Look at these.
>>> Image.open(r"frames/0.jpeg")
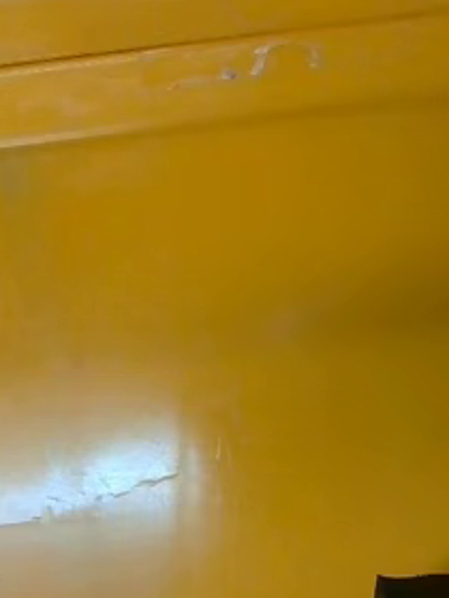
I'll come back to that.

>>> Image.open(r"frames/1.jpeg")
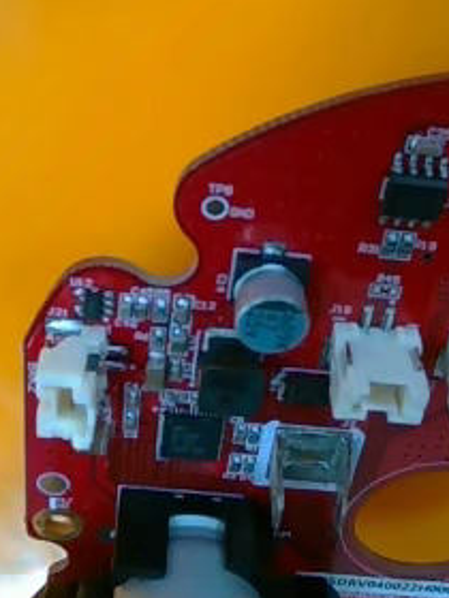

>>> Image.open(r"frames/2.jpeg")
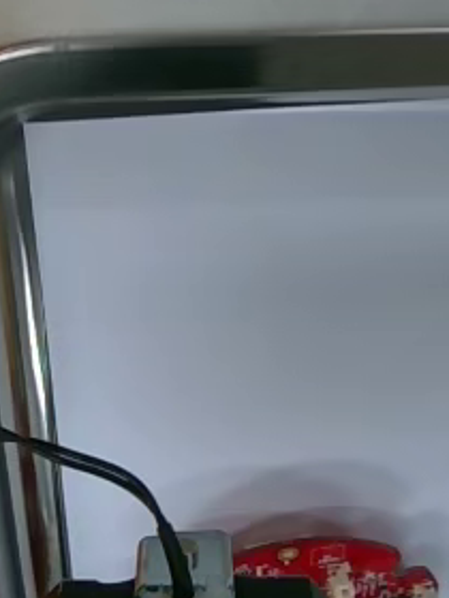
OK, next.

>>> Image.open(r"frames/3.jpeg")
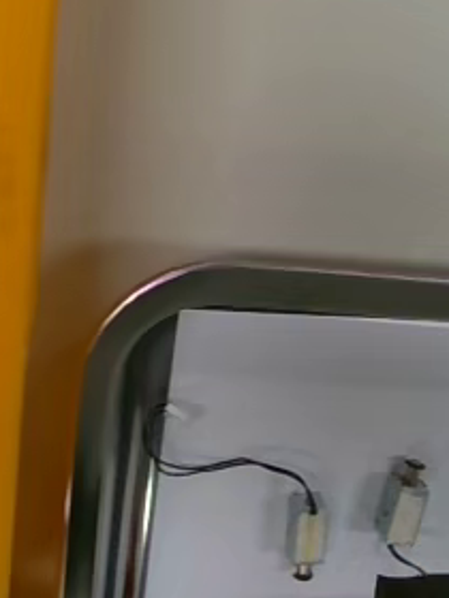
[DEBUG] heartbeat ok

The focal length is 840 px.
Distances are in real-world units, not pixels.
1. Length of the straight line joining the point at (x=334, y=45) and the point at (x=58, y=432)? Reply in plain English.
Just about 145 mm.
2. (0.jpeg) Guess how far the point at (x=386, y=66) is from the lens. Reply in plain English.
Roughly 142 mm.
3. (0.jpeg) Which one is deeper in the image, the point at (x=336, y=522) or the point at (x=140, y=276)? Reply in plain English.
The point at (x=336, y=522) is more distant.
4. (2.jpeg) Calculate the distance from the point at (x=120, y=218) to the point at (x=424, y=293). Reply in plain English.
Around 83 mm.
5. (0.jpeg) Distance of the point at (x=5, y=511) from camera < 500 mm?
yes
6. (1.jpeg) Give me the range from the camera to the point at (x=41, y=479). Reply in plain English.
Roughly 99 mm from the viewpoint.
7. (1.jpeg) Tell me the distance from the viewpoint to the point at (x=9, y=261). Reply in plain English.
Depth: 110 mm.
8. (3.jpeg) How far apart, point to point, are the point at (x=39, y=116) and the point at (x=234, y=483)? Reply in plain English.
About 155 mm.
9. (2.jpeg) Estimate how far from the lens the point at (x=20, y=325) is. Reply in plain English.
Close to 206 mm.
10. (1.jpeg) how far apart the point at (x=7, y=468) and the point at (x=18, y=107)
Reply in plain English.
I get 52 mm.
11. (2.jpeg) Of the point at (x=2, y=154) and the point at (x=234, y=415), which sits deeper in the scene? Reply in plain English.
The point at (x=234, y=415) is more distant.
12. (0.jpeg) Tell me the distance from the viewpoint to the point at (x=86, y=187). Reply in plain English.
I'd say 219 mm.
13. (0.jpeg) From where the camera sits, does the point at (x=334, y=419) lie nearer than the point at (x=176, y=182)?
no
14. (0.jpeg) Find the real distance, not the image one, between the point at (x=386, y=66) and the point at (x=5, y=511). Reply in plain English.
roughly 191 mm
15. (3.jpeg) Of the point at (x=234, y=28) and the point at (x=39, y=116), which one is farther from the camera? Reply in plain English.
The point at (x=234, y=28), by depth.
